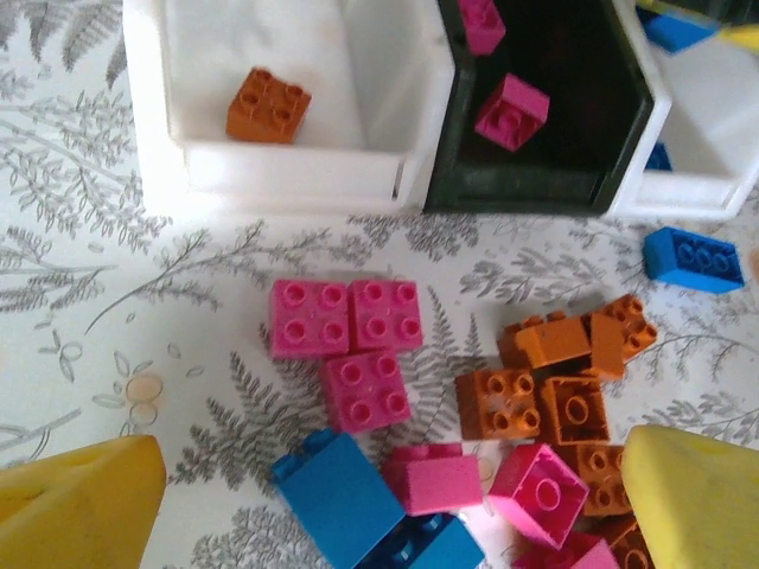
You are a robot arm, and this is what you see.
**Mirror this picture across its vertical midline: is the magenta-pink lego @ <536, 492> now right or left of centre?
A. left
B. right**
A

**If the gripper closed right now aiming at the blue lego @ <681, 257>, on which side of the gripper, from the camera's view, would the blue lego @ <681, 257> be left behind, right or left?
A. left
B. right**
B

**If the camera were pointing due south, would the blue lego @ <681, 257> be west or east of the orange brick @ <496, 400>?
A. east
B. west**
B

**Which way should the orange brick @ <496, 400> slide to get farther from the centre of the photo, right or left?
A. left
B. right**
B

**If this photo were rotated 90 degrees clockwise, would the blue brick @ <340, 500> be above or below the magenta-pink lego @ <536, 492>?
A. above
B. below**
A

